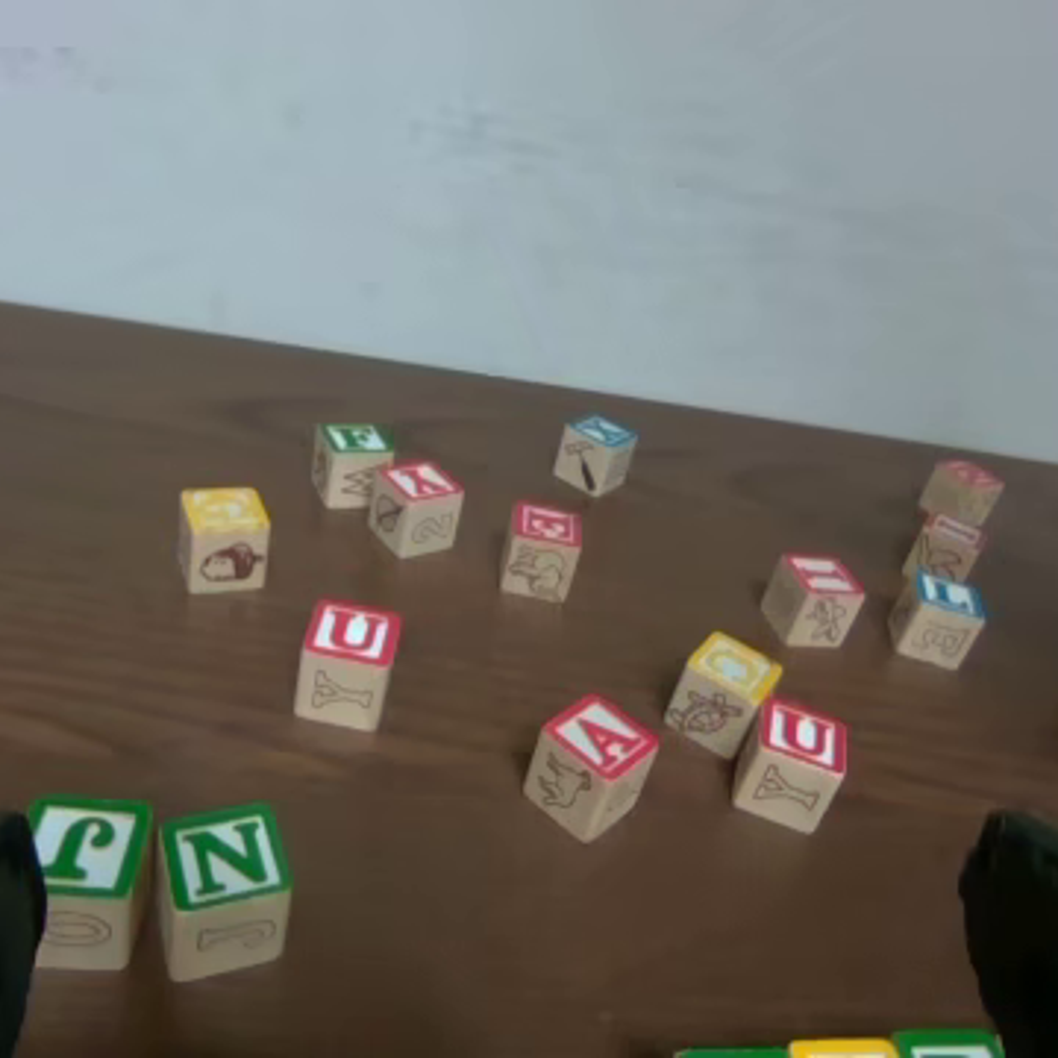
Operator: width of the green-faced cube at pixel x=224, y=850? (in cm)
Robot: about 3.1 centimetres
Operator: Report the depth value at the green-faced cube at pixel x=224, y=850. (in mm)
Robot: about 246 millimetres
